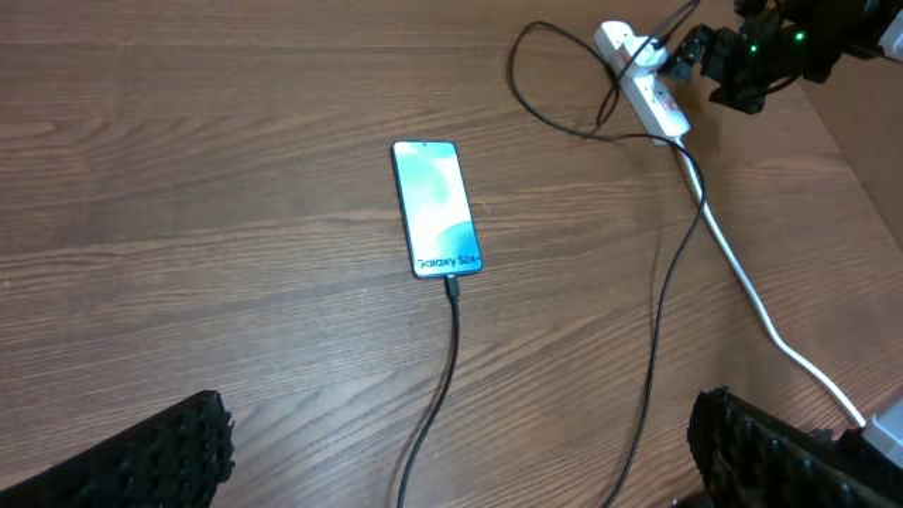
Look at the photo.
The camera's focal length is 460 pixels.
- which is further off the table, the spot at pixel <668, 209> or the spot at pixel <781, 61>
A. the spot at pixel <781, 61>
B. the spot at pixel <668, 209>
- A.
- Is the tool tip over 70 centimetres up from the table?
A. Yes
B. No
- B.
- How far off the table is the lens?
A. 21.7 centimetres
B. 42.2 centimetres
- B.
